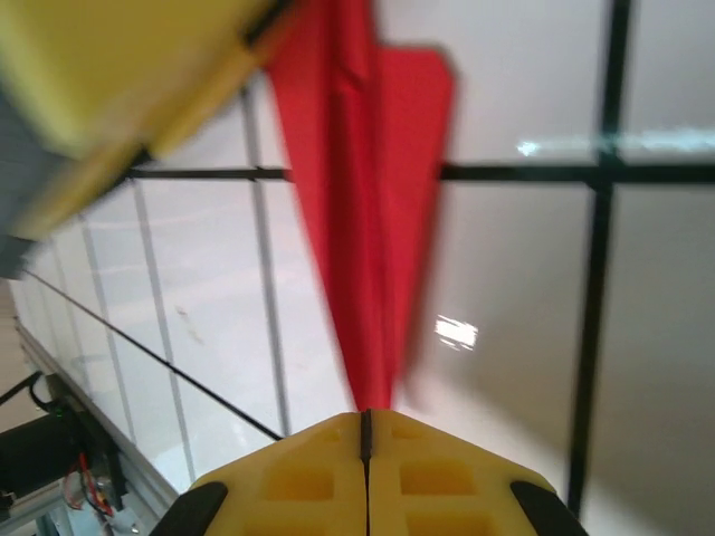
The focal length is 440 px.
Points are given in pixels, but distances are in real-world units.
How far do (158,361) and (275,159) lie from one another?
0.168 meters

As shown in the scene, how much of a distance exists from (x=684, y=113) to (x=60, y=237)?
0.384 metres

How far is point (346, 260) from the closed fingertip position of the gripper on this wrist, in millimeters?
40

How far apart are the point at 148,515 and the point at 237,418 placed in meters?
0.234

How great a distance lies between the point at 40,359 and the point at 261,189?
1.877 ft

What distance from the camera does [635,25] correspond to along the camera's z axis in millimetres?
65

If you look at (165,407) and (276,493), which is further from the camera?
(165,407)

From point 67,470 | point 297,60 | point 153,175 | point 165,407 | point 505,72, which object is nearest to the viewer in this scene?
point 505,72

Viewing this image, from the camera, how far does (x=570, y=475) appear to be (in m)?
0.090

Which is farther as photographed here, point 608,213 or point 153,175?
point 153,175

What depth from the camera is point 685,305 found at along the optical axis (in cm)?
6.9

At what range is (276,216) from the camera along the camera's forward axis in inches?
5.40

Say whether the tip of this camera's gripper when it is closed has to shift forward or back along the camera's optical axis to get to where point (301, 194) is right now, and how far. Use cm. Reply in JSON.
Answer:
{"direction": "forward", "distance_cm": 1.9}

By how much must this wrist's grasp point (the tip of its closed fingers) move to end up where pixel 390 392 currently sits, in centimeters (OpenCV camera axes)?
(0.6, -0.5, 1.7)

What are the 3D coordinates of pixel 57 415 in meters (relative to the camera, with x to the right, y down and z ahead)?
(-0.290, 0.139, 0.423)

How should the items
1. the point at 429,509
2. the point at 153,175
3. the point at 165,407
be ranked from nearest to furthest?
the point at 429,509, the point at 153,175, the point at 165,407

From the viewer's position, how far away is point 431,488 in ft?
0.235

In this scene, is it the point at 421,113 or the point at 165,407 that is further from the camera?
the point at 165,407

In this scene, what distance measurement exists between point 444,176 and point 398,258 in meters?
0.021

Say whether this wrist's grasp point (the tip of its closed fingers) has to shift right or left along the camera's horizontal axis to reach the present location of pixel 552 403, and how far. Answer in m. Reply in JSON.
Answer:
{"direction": "right", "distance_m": 0.037}

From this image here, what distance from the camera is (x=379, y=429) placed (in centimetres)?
8.0

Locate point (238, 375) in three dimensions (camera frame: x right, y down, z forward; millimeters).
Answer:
(-49, 42, 182)

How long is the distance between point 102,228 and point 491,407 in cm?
24.8

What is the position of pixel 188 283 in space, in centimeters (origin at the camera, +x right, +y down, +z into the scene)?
(-7.4, 0.5, 19.4)

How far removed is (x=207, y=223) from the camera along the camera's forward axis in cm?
16.9

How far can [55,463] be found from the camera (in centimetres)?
39.8

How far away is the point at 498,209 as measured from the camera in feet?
0.284
